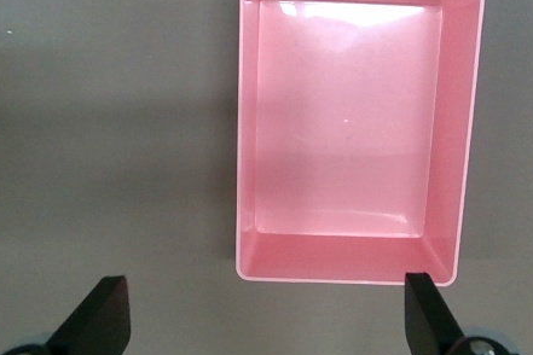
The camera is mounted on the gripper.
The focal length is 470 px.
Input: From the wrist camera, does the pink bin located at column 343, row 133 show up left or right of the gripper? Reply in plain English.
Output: With respect to the fingers, the pink bin is located on the right.
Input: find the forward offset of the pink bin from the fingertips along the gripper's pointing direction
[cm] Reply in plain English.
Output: To be level with the pink bin, the gripper must still advance 41.7 centimeters.
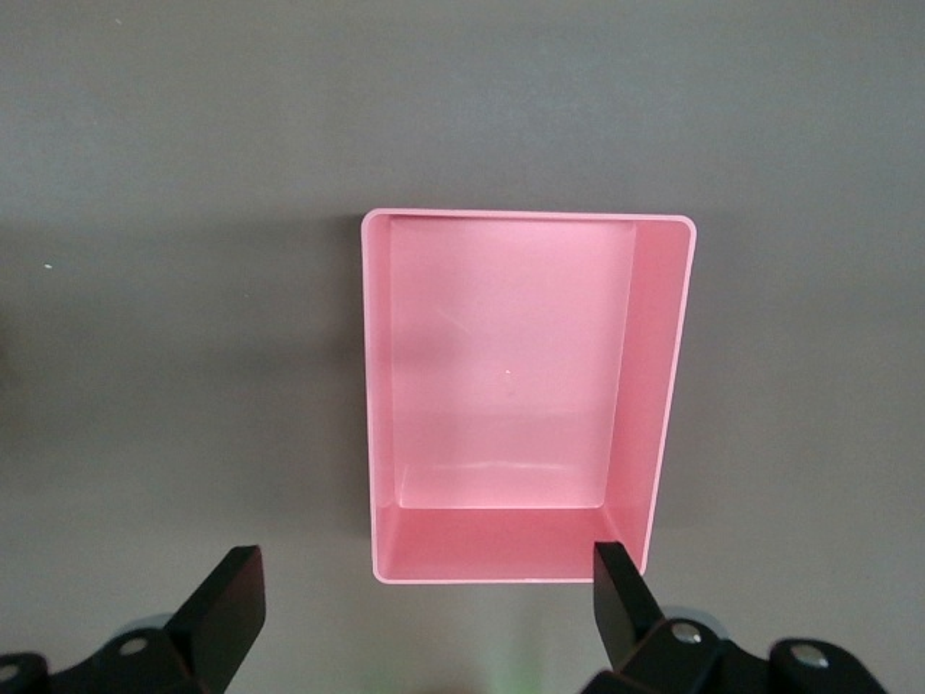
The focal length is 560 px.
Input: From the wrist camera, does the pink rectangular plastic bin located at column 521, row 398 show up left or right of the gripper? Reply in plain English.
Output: With respect to the fingers, the pink rectangular plastic bin is located on the right.
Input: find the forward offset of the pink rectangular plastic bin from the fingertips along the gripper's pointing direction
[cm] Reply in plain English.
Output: To be level with the pink rectangular plastic bin, the gripper must still advance 37.8 centimeters.
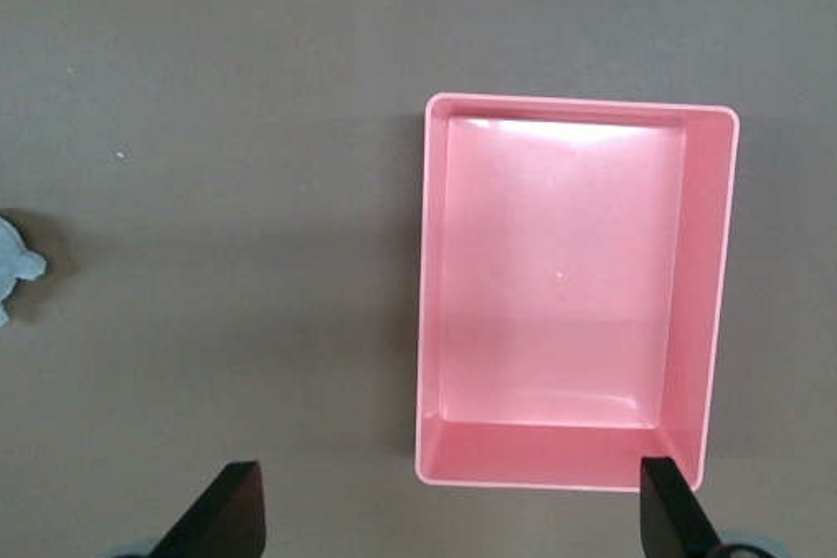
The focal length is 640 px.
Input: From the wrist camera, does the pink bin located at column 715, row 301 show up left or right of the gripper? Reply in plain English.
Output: With respect to the fingers, the pink bin is located on the right.
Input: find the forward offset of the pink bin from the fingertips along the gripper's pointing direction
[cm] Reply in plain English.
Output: To be level with the pink bin, the gripper must still advance 34.7 centimeters.
